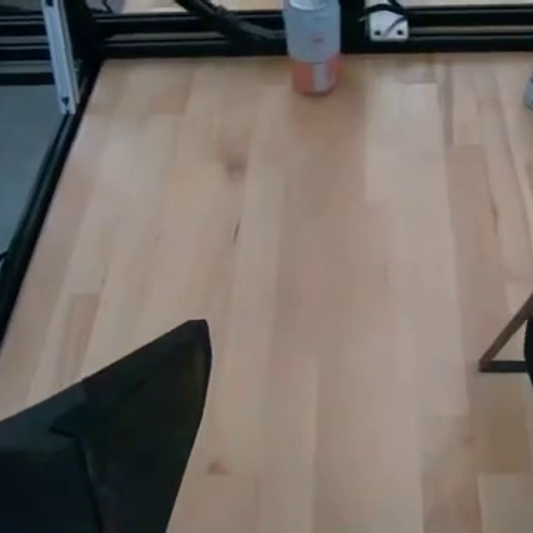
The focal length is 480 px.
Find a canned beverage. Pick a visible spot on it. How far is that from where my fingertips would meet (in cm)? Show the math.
Where the fingertips would meet: at (370, 349), depth ≈ 10.9 cm
Canned beverage: at (302, 27), depth ≈ 54.8 cm
Forward = object depth − fingertip depth = 54.8 − 10.9 = 43.9 cm
Right of the fingertips ≈ -3.5 cm
Down from the fingertips ≈ -29.3 cm
Distance = √(forward² + right² + down²) = √(43.9² + (-3.5)² + (-29.3)²) = 52.9 cm
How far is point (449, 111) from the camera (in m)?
0.608
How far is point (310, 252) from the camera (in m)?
0.523
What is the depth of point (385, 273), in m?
0.506
